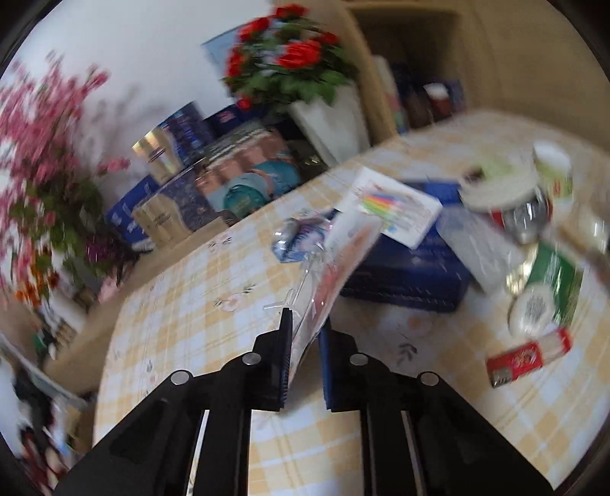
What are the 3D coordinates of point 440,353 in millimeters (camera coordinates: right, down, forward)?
(104, 76, 144)

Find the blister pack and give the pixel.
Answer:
(336, 263)

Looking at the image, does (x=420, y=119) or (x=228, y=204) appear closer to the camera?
(x=228, y=204)

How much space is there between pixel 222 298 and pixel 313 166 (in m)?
0.43

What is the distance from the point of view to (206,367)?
225 mm

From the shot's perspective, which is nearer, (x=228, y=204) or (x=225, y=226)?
(x=228, y=204)

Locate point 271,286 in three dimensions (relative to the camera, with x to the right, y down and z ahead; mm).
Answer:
(-38, 40, 282)

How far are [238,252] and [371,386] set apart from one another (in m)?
0.34

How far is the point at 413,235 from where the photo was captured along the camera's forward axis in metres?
0.22

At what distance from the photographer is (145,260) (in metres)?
0.70

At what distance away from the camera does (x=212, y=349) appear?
24.3cm

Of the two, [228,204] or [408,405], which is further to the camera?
[228,204]

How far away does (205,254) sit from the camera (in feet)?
1.40

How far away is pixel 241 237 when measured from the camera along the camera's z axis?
16.17 inches

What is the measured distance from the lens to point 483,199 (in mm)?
145

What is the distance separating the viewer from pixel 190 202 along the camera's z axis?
0.58 metres

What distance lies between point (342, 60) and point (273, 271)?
1.415ft

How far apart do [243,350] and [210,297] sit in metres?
0.12
